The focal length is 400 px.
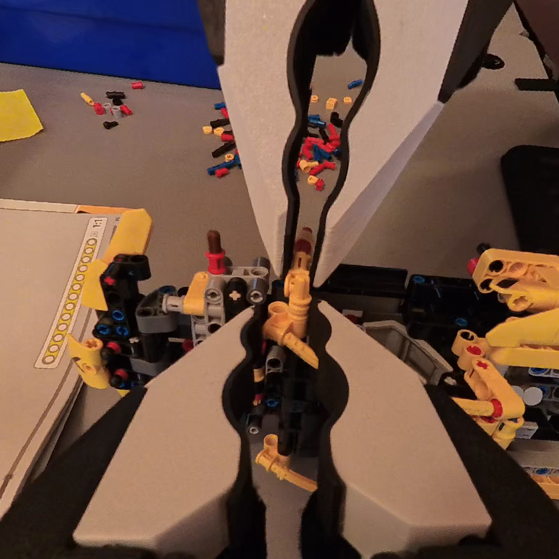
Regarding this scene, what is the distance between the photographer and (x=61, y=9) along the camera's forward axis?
40.6 centimetres

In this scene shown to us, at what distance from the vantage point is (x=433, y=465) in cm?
7.0

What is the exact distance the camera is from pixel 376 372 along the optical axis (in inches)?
3.79

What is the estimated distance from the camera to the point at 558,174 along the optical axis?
34.3 centimetres

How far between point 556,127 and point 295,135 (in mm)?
415

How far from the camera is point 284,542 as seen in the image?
182mm

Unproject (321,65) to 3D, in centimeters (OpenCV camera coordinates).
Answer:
(4.8, -22.1, 48.0)

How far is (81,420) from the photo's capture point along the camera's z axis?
0.222 meters

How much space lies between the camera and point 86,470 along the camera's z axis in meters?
0.070

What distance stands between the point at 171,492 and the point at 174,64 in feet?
1.444

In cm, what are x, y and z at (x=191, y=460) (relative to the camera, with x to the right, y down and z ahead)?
(-1.6, 3.5, 7.2)

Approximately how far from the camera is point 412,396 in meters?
0.088

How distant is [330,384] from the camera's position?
0.103 m

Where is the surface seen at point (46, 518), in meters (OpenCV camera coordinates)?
(-0.038, 0.039, 0.061)

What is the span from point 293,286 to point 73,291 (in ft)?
0.652
